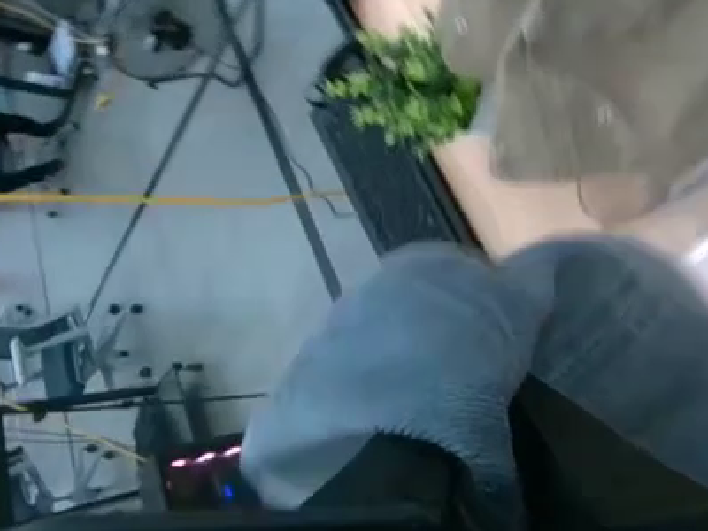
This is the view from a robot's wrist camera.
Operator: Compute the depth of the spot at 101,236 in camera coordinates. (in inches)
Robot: 165.2
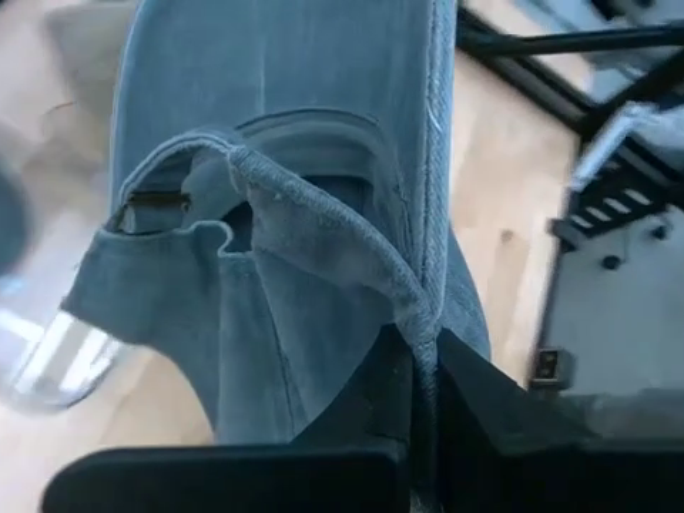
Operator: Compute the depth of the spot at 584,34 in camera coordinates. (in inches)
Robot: 25.5
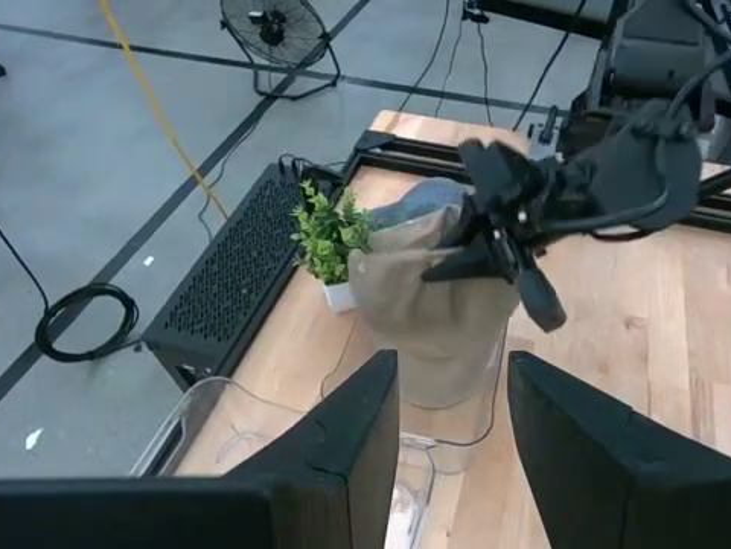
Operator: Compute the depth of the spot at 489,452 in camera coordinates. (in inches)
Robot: 21.1
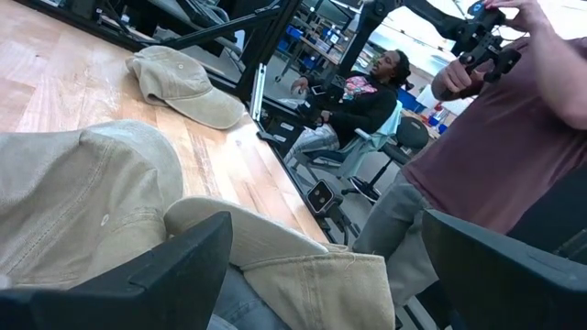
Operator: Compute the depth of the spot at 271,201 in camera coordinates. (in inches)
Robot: 17.7
